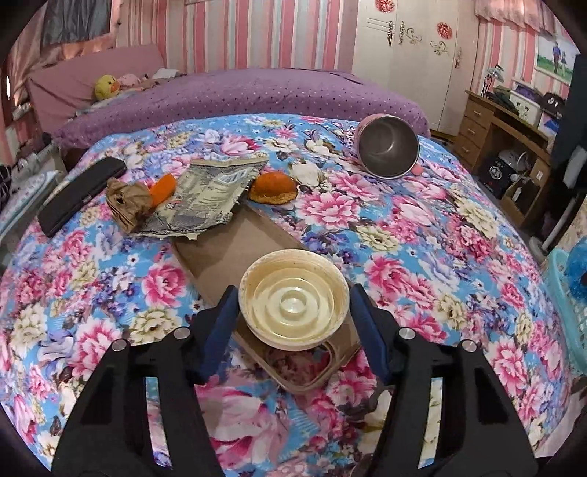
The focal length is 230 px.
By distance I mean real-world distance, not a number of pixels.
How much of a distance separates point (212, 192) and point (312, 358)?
5.99 inches

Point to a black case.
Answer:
(80, 194)

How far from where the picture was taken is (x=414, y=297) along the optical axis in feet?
0.465

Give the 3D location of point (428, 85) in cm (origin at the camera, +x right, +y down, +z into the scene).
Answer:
(149.2, -162.9, 176.8)

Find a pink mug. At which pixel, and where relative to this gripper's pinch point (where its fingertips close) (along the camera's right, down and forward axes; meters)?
(389,147), offset (0.123, -0.145, 0.126)

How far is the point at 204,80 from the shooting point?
111.1 cm

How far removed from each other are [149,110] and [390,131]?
1002 mm

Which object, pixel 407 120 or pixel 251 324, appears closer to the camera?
pixel 251 324

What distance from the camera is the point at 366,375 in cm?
10.4

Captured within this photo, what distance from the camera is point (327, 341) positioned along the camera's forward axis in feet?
0.384

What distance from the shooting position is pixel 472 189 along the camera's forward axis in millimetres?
253

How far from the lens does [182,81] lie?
1.203 m

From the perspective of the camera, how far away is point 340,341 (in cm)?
11.6

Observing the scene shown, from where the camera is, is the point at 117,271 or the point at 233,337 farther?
the point at 117,271

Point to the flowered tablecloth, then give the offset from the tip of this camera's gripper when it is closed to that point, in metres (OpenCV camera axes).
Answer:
(404, 257), offset (0.090, -0.016, 0.037)

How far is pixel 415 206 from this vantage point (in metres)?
0.217

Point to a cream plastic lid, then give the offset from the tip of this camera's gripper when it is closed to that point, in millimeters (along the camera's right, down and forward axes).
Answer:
[294, 297], offset (1, 1, -9)

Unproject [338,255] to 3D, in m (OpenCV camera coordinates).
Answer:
(0.033, 0.016, 0.164)

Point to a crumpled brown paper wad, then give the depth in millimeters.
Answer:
(128, 202), 153 millimeters

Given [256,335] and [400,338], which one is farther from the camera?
[256,335]

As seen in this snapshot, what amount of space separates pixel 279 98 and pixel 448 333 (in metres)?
0.914

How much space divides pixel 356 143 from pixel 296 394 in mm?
246
